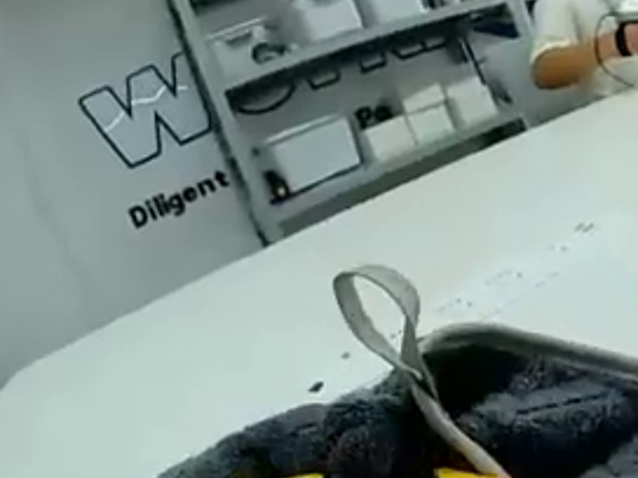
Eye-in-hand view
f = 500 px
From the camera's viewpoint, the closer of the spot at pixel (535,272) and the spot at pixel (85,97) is the spot at pixel (535,272).
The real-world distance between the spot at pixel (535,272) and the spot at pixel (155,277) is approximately 2.34 meters.
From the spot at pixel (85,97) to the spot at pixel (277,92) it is 1.01 meters.
